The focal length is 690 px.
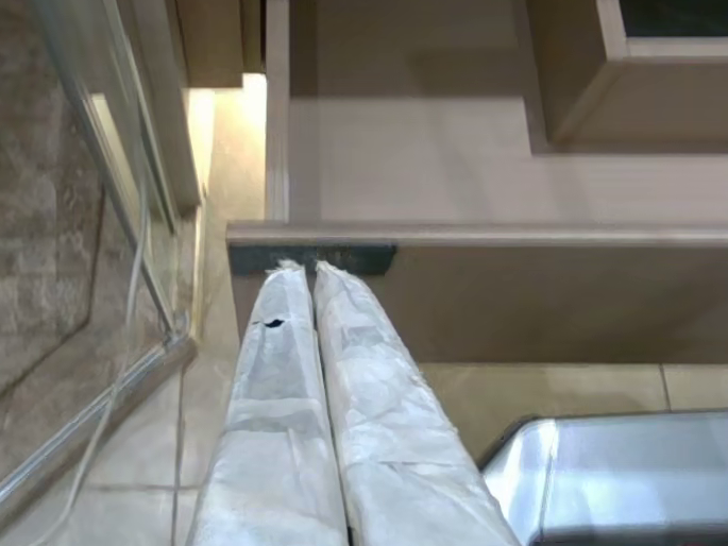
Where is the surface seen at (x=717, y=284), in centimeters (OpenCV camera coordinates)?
(20.7, 0.8, 45.0)

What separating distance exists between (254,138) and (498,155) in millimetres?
366

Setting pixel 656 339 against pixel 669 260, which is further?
pixel 656 339

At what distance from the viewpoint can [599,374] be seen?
2.670 feet

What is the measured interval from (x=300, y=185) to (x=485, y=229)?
244mm

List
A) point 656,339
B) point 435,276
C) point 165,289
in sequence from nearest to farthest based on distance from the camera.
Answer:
1. point 435,276
2. point 656,339
3. point 165,289

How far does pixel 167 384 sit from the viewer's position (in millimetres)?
726

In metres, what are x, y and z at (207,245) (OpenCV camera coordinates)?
(-0.191, -0.032, 0.800)

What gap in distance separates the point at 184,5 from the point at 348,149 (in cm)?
18.4

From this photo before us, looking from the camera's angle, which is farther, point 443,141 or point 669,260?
point 443,141

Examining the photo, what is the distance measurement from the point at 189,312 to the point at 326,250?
41.9 centimetres

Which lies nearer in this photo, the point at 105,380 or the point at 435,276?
the point at 435,276

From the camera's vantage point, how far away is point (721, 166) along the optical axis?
65.2cm

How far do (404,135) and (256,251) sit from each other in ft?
0.97

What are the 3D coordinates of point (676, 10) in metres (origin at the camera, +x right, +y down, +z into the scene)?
(0.296, -0.254, 0.742)

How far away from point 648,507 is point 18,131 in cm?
77.6

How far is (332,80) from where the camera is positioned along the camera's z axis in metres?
0.63

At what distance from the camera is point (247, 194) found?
833mm

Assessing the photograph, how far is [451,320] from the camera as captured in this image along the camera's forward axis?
47.4 centimetres

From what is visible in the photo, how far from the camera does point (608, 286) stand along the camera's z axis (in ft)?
1.45

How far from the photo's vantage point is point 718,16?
2.445 feet

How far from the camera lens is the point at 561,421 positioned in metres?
0.55

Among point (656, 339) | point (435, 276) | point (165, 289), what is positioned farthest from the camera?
point (165, 289)
